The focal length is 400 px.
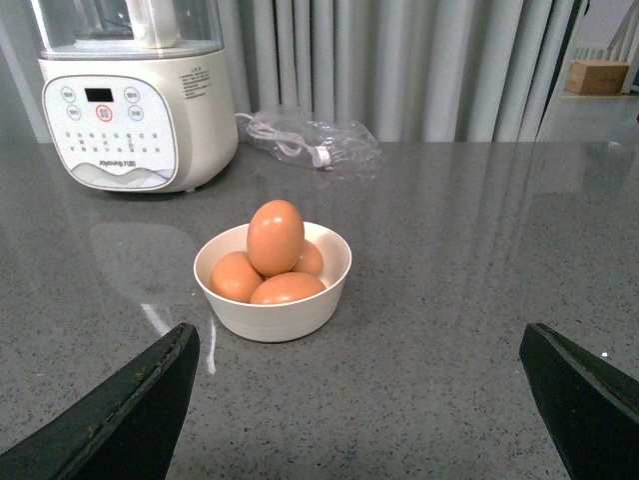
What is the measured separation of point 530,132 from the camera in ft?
2.357

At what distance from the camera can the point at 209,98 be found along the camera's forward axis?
47.3 cm

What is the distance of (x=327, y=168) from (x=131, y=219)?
0.276 m

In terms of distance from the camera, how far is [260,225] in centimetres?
28.2

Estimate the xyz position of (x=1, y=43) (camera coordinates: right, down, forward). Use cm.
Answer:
(-51.0, -32.1, 63.0)

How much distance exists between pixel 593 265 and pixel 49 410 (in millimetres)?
447

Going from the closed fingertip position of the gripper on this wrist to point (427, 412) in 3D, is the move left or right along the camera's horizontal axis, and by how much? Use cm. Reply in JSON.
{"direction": "right", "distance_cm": 5.6}

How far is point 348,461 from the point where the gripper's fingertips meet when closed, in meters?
0.145

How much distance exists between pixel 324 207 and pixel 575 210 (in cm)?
30.0

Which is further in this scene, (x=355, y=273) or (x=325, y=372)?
(x=355, y=273)

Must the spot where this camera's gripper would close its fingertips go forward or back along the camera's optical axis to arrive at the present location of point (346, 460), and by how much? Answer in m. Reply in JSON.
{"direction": "forward", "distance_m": 0.112}

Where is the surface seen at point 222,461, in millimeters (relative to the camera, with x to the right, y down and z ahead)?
(-53, 116, 212)

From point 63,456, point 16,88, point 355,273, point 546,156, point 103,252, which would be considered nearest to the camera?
point 63,456

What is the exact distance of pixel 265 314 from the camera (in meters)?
0.256

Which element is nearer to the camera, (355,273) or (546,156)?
(355,273)

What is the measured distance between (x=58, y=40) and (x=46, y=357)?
354mm

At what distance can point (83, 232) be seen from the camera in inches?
16.93

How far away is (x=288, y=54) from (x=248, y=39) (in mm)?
72

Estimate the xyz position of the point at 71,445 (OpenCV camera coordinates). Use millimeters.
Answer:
(-39, 32, 62)

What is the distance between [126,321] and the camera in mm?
307

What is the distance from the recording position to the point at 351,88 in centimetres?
68.0

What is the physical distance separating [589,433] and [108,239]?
17.32 inches

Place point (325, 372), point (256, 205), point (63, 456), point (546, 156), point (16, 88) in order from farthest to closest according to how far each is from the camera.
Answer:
1. point (16, 88)
2. point (546, 156)
3. point (256, 205)
4. point (325, 372)
5. point (63, 456)

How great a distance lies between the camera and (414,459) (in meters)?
0.212

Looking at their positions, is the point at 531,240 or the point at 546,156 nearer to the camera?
the point at 531,240

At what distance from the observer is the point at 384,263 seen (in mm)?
374

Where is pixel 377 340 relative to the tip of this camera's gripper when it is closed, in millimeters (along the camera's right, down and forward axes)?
(34, 47, 188)
